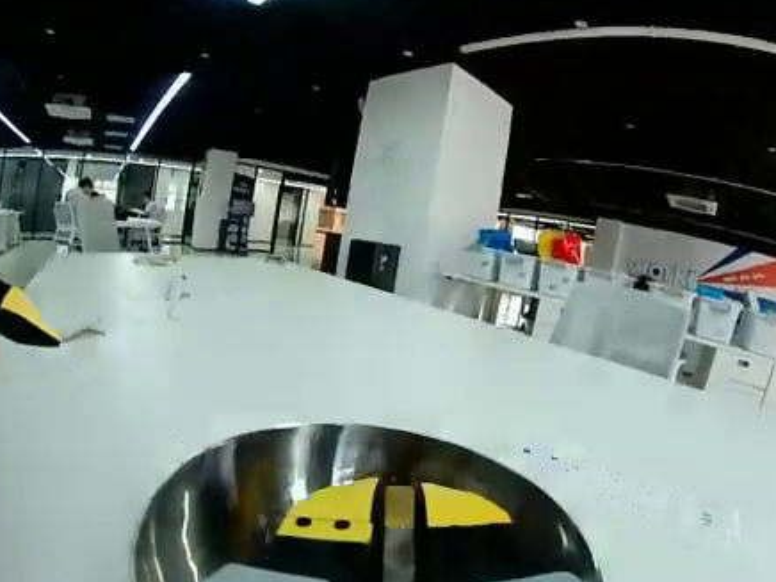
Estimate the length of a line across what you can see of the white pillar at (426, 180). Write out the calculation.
Physical size ≈ 139.5 cm
Endpoints: (352, 168), (500, 193)
Size in the image = √((500 - 352)² + (193 - 168)²) = 150 px
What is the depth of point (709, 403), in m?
0.590
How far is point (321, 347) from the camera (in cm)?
63.8
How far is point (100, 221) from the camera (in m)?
1.631
